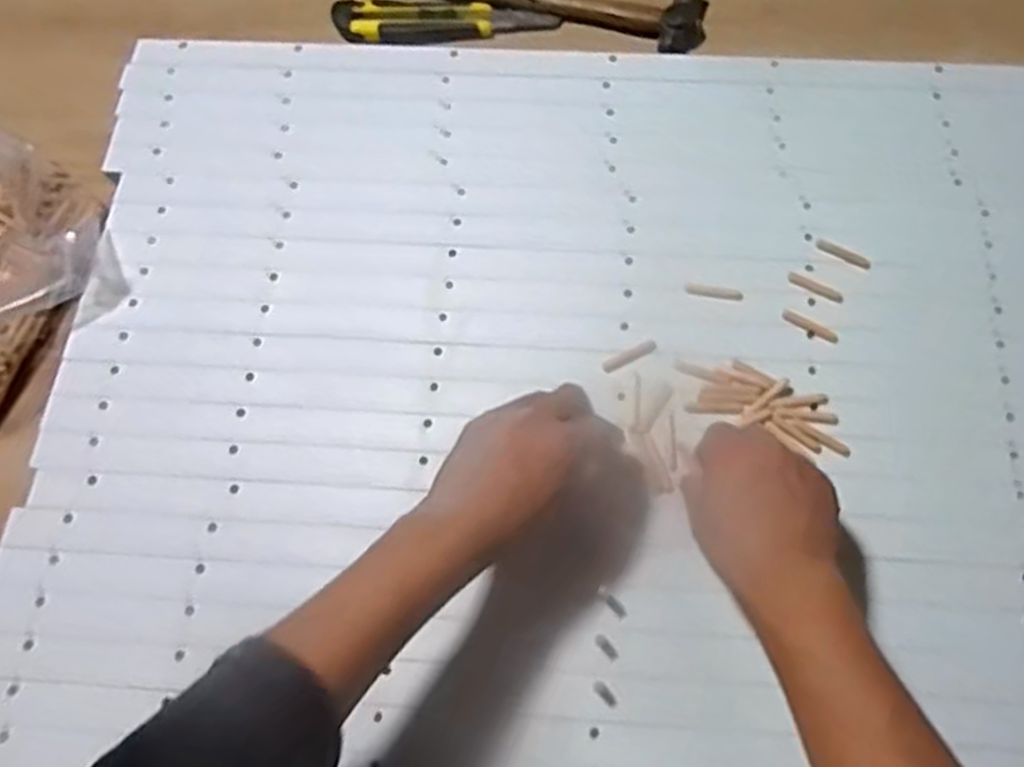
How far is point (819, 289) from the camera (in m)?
0.582
